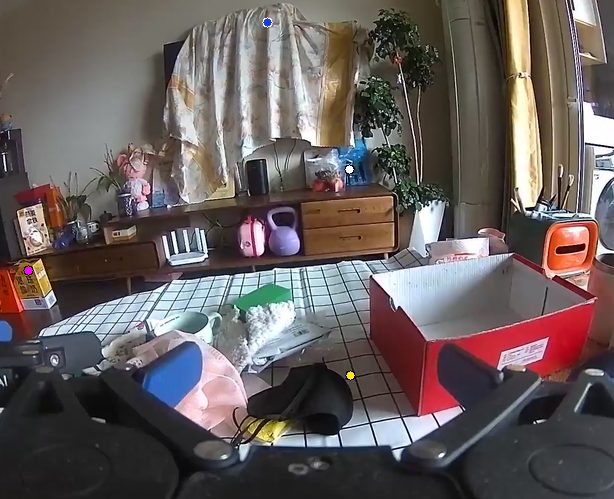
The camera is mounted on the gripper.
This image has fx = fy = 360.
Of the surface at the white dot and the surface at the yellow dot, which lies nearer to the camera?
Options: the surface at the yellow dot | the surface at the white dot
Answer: the surface at the yellow dot
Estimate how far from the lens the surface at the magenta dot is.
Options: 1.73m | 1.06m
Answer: 1.73m
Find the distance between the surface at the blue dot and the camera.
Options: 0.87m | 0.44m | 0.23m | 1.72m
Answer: 1.72m
